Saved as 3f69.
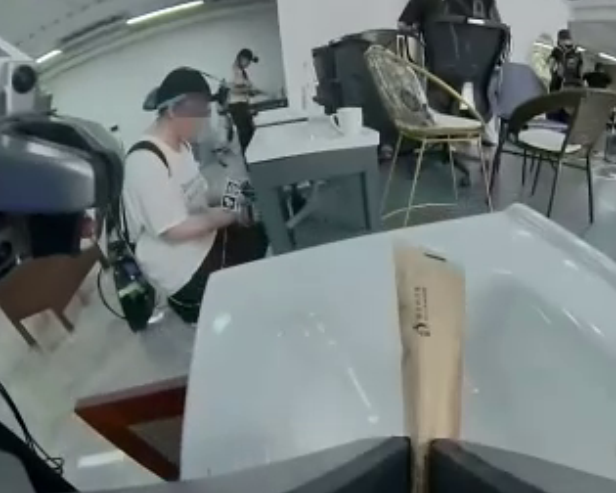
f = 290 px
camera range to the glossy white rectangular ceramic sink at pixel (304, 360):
228 mm.
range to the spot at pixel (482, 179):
1792 mm.
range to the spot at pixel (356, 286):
288 mm.
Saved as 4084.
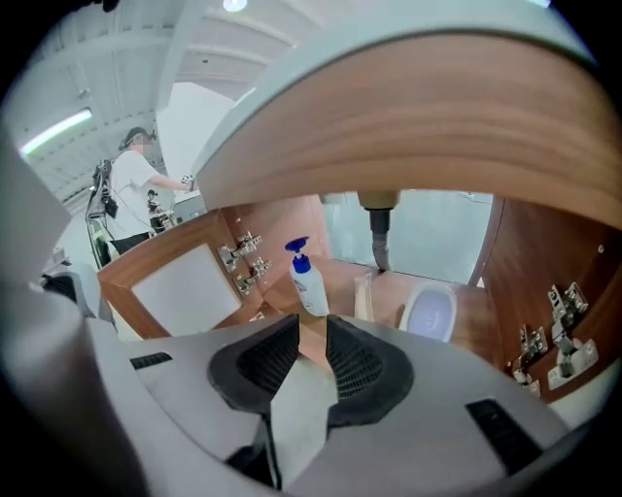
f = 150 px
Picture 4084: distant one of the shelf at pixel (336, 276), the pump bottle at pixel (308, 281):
The shelf.
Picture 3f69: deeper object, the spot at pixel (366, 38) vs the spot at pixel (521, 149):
The spot at pixel (366, 38).
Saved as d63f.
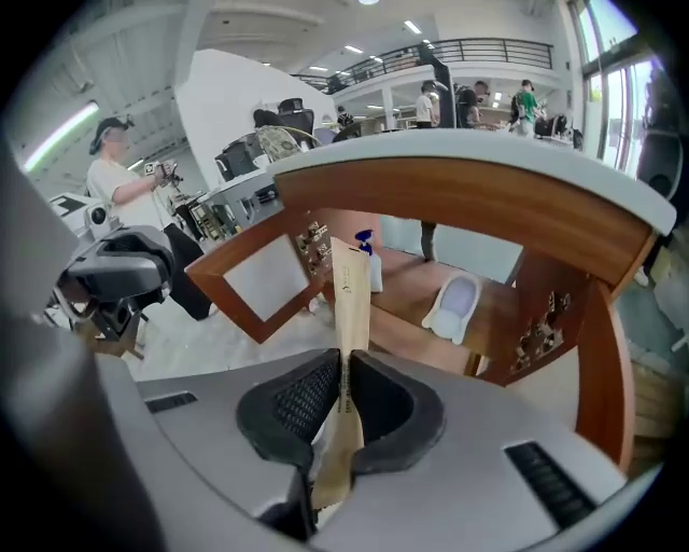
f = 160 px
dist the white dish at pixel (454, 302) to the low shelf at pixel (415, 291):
112 mm.
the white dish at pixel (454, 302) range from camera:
317 mm.
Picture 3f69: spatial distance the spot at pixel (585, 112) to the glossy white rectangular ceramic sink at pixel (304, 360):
1370 mm.
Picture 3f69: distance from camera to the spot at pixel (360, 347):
239 mm.
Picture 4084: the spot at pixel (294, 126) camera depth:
75 mm.
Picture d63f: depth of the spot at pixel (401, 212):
187 mm.
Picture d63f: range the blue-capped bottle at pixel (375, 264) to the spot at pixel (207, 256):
353 mm.
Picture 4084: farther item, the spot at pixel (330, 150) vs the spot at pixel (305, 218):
The spot at pixel (305, 218).
